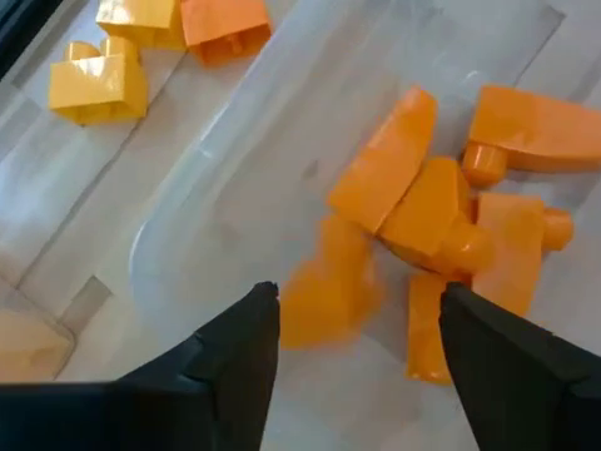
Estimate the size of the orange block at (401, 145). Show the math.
True size ≈ 9.5 cm
Edge pixels: (348, 219), (434, 101)
Size in the image = √((434 − 348)² + (219 − 101)²) = 146 px
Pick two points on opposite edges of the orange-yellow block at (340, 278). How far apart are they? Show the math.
True size ≈ 7.9 cm
Edge pixels: (302, 346), (366, 235)
Size in the image = √((366 − 302)² + (346 − 235)²) = 128 px
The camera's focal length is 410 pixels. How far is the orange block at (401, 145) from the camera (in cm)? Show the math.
Depth = focal length × true size ÷ size in the image = 410 × 9.5 ÷ 146 = 26.7 cm
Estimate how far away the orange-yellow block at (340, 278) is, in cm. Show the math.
Depth = focal length × true size ÷ size in the image = 410 × 7.9 ÷ 128 = 25.3 cm
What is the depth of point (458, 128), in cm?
28.7
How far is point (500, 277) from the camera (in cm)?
23.4
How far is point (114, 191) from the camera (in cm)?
32.0
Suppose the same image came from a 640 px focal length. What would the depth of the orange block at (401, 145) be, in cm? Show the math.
Depth = focal length × true size ÷ size in the image = 640 × 9.5 ÷ 146 = 41.6 cm
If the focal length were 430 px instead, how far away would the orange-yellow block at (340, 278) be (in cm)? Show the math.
Depth = focal length × true size ÷ size in the image = 430 × 7.9 ÷ 128 = 26.5 cm
